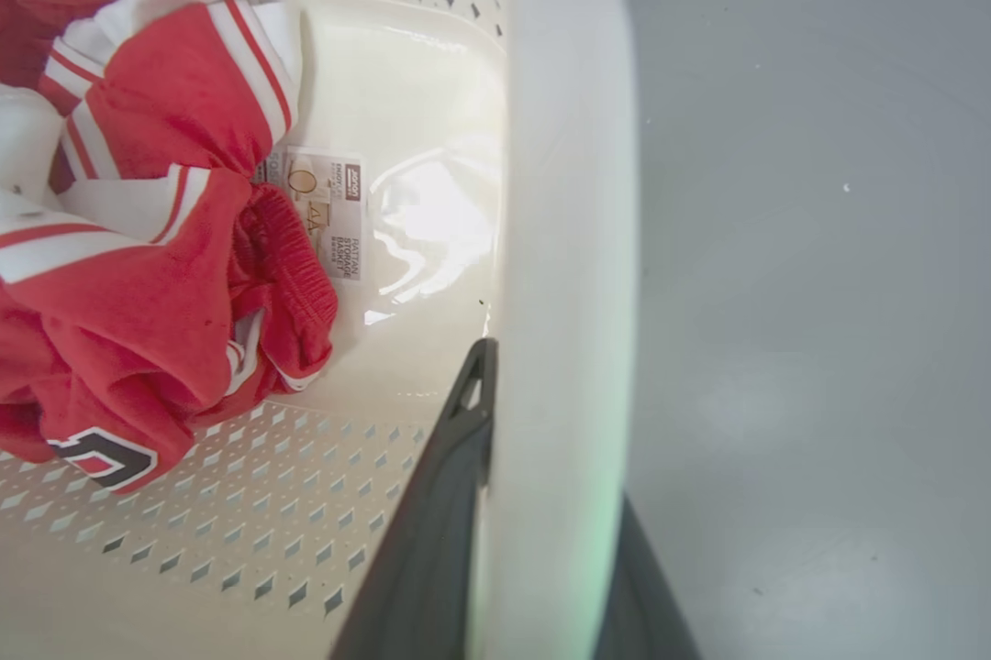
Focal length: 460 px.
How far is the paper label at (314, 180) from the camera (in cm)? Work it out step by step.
Actual size ~ 5.6 cm
Endpoints: (288, 147), (365, 244)
Size in pixels = sqrt((365 - 288)**2 + (244 - 147)**2) = 124 px
Distance = focal length * actual size / size in pixels = 460 * 5.6 / 124 = 20.8 cm
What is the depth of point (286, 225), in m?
0.21
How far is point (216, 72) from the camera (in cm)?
18.3
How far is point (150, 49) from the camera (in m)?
0.17
